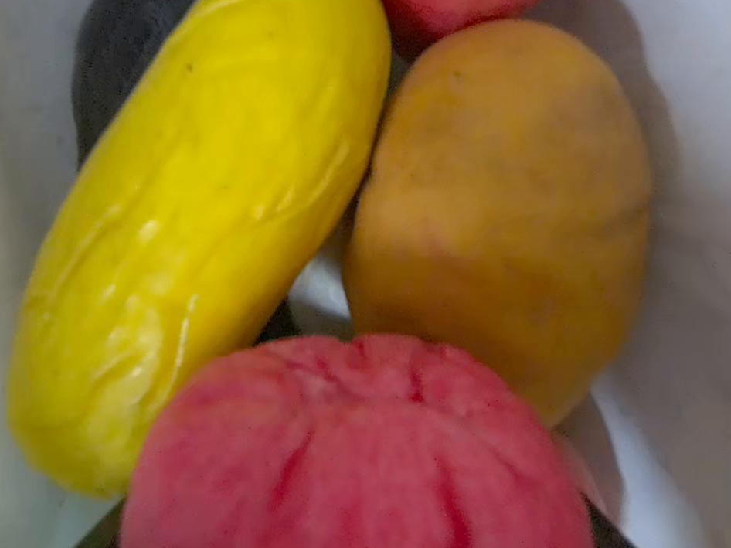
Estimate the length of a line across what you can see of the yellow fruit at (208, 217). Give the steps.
True span ≈ 3.7 cm
Endpoints: (99, 144), (295, 276)
Span in the image = sqrt((295 - 99)^2 + (276 - 144)^2) = 236 px
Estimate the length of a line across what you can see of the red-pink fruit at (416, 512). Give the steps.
True span ≈ 5.8 cm
Endpoints: (124, 512), (585, 512)
Span in the image = 585 - 124 = 461 px
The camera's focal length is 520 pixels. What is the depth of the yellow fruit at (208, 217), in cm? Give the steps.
Distance = focal length * true span / span in the image = 520 * 3.7 / 236 = 8.2 cm
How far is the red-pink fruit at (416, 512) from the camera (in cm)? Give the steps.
Distance = focal length * true span / span in the image = 520 * 5.8 / 461 = 6.5 cm
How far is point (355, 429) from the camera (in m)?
0.07
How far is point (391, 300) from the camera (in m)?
0.10
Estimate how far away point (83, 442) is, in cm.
8.3
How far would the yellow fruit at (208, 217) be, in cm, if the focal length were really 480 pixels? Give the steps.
Distance = focal length * true span / span in the image = 480 * 3.7 / 236 = 7.5 cm
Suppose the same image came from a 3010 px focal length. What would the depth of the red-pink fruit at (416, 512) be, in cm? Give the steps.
Distance = focal length * true span / span in the image = 3010 * 5.8 / 461 = 37.9 cm
